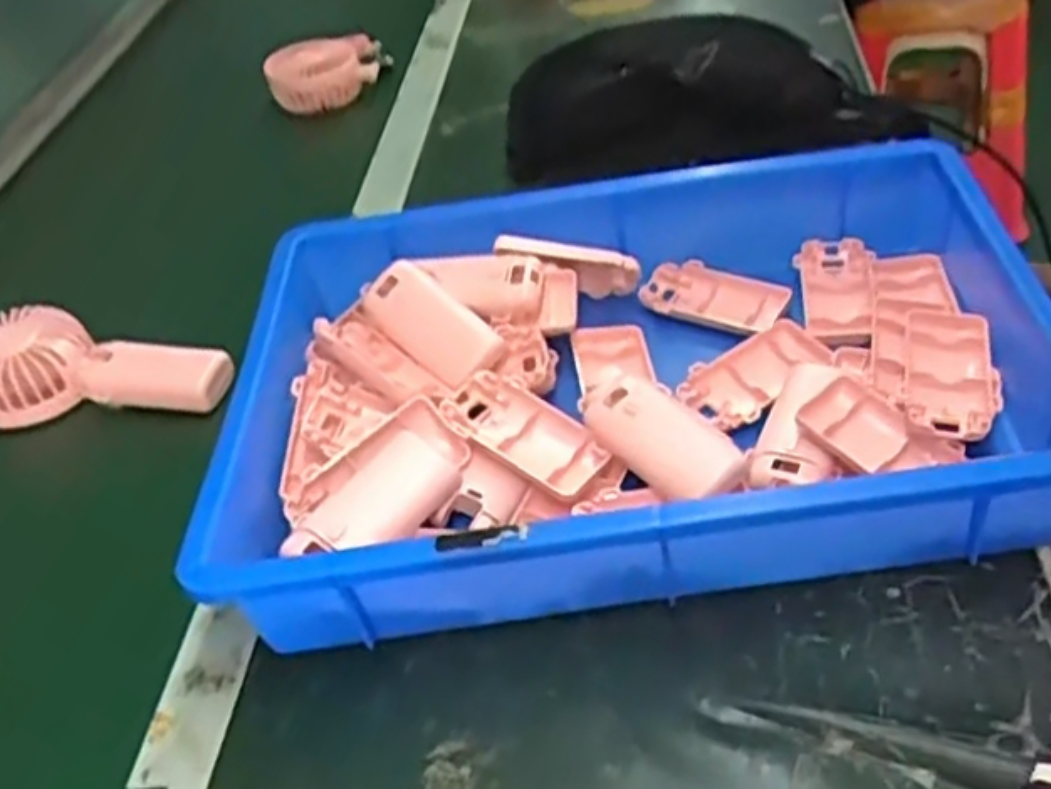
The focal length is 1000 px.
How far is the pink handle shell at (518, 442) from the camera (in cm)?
56.3
